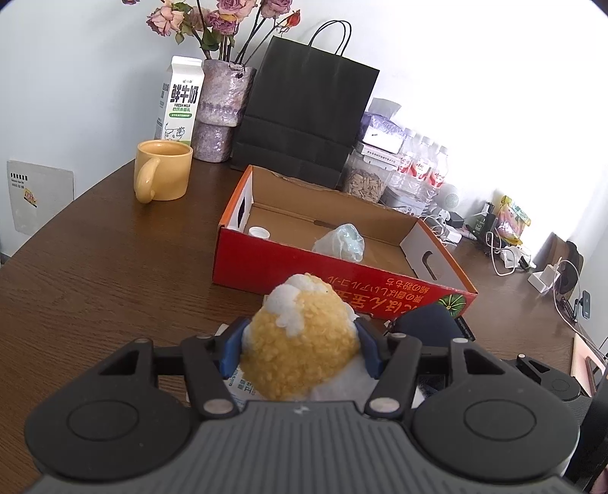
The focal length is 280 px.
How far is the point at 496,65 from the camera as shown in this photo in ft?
1.862

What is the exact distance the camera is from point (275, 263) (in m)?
0.277

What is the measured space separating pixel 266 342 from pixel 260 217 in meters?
0.359

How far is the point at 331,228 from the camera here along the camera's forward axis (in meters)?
0.503

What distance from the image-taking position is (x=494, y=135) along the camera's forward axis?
694mm

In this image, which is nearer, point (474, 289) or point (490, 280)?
point (474, 289)

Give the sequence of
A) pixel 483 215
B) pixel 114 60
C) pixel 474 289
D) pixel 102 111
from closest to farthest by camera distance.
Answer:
pixel 474 289 → pixel 114 60 → pixel 102 111 → pixel 483 215

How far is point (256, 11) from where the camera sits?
0.499 metres

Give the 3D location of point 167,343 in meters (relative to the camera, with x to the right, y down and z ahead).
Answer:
(-0.116, 0.077, 0.215)

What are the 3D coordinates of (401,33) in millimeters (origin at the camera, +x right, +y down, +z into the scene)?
(258, -575, 544)

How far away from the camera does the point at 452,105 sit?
0.652 m

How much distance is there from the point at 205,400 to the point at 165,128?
588 mm

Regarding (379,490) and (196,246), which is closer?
(379,490)

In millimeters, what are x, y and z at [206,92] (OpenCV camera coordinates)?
(-208, -346, 517)

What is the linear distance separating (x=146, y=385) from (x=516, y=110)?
1.069 meters

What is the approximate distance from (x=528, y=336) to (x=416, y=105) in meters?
0.634

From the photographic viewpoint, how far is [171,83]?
1.464 ft

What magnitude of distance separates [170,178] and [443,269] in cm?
44.3

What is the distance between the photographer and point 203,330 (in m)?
0.241

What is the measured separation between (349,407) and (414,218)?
1.637 feet

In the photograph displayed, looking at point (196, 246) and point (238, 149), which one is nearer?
point (196, 246)

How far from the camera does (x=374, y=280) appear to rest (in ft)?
0.961

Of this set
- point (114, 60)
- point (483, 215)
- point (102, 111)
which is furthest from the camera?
point (483, 215)
